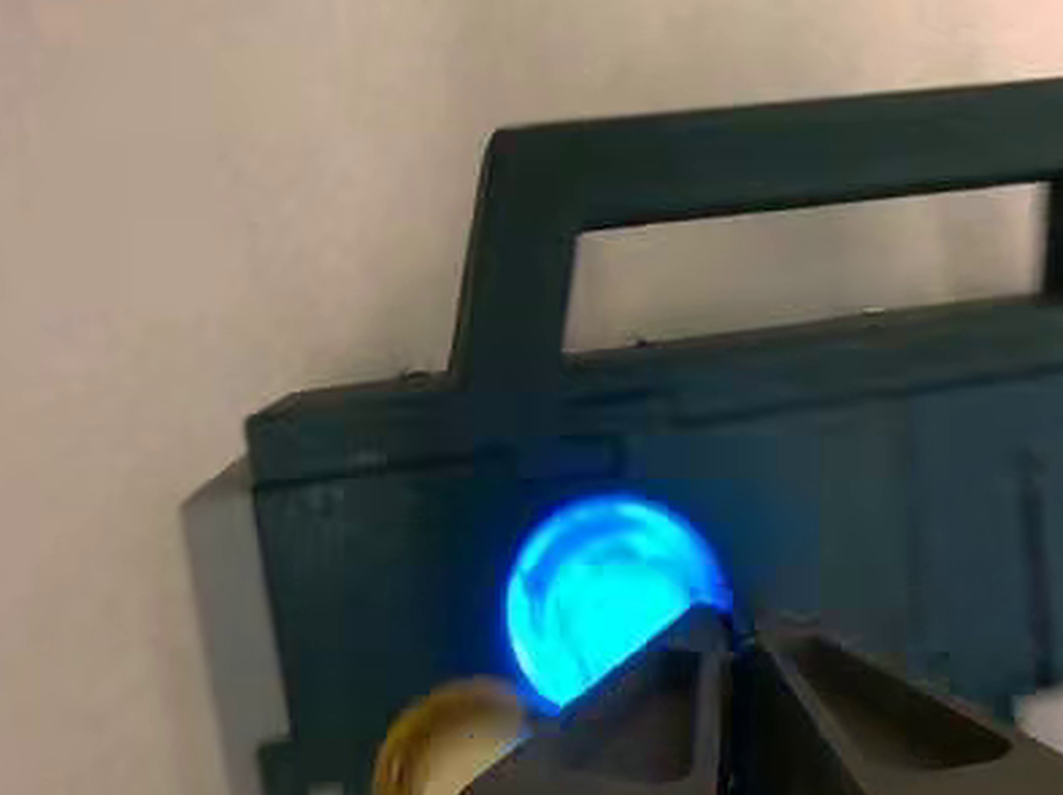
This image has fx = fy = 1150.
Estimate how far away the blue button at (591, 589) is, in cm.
17.3
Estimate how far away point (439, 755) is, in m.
0.17
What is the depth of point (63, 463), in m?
0.24
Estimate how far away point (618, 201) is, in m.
0.17
